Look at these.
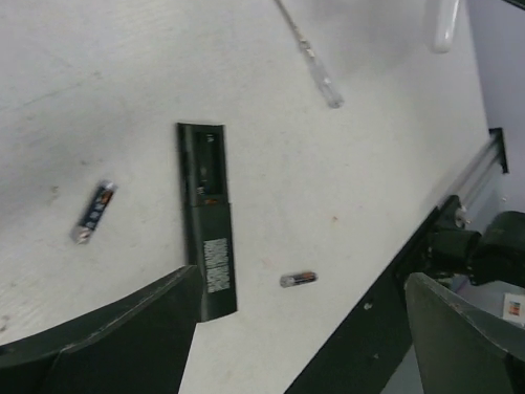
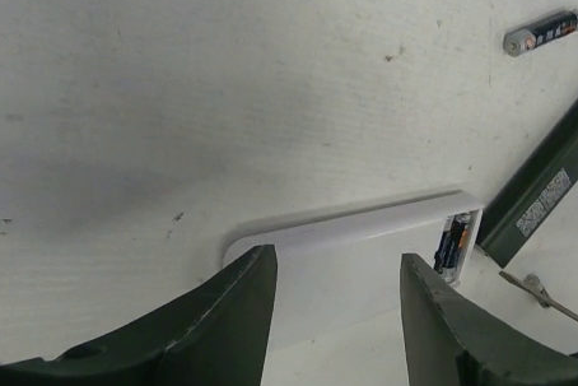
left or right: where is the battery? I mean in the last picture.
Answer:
right
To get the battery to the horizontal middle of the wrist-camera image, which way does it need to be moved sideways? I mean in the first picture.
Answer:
right
